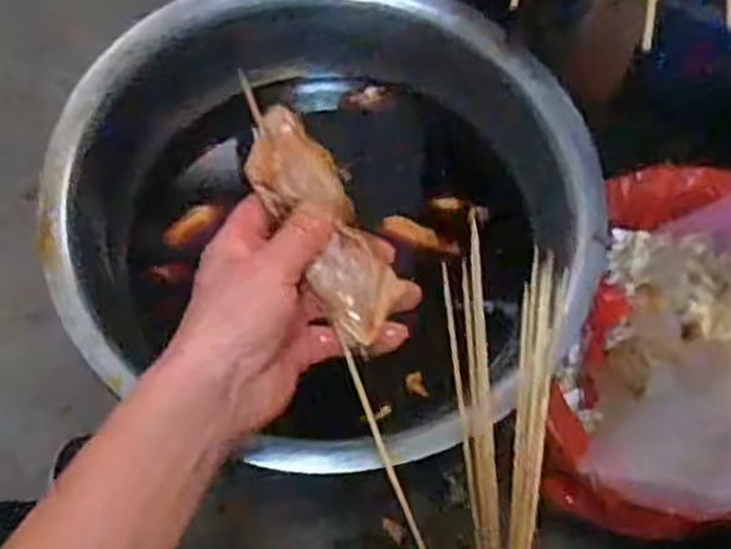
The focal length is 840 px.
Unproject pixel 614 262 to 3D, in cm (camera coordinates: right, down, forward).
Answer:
(19.5, -0.8, 67.0)

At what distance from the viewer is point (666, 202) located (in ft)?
2.156

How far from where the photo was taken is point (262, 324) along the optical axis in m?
0.396

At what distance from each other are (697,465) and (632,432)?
48 millimetres

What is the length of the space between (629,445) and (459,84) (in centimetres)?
28.1

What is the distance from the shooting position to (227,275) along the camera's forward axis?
1.344ft

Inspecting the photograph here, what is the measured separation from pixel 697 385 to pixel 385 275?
27.7 cm

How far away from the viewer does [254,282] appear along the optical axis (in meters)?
0.405

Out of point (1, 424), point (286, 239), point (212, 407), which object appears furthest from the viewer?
point (1, 424)

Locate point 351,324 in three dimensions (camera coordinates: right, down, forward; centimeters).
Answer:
(-0.7, 2.6, 43.2)

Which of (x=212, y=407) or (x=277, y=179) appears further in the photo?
(x=277, y=179)

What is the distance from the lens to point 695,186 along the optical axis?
65.1 cm

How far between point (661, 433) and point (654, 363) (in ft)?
0.185

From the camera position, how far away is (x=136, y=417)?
0.363m

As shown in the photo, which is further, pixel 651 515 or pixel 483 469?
pixel 651 515

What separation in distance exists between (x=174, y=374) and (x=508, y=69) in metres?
0.342

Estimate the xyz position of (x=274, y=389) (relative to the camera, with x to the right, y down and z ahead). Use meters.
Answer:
(-0.044, 0.057, 0.408)

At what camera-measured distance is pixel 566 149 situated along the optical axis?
0.573m

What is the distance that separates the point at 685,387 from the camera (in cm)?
59.0

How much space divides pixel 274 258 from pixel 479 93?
266 millimetres

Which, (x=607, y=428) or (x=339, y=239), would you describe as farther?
(x=607, y=428)

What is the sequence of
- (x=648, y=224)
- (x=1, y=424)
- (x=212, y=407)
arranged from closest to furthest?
(x=212, y=407), (x=648, y=224), (x=1, y=424)

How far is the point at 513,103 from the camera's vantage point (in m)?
0.599
